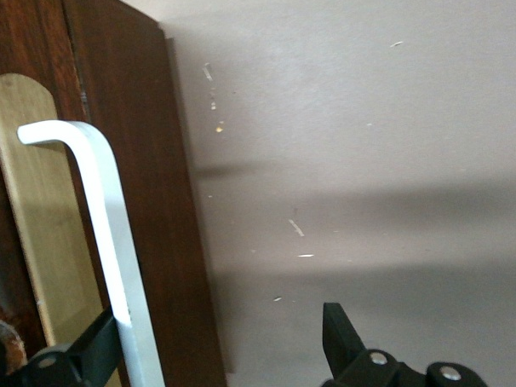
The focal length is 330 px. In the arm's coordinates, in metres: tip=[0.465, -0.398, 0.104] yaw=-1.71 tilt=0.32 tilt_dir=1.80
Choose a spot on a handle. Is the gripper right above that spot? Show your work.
Handle: at (100, 225)
Spot straight below the gripper: (274, 235)
Gap right in the image ~ -0.035 m
Gap up in the image ~ 0.055 m
Image right, in the arm's axes = (cos(yaw), sin(yaw)) = (cos(-1.71), sin(-1.71)) = (-0.139, -0.990)
Image up, in the arm's axes = (-sin(yaw), cos(yaw)) = (0.990, -0.139)
Move = gap right * image right + gap up * image up = -0.035 * (-0.139, -0.990) + 0.055 * (0.990, -0.139) = (0.059, 0.027) m
Goal = tip + move = (0.465, -0.398) + (0.059, 0.027) = (0.524, -0.371) m
Distance to move = sqrt(0.059**2 + 0.027**2) = 0.065 m
Lined up (within 0.02 m)? 0.065 >= 0.02, so no
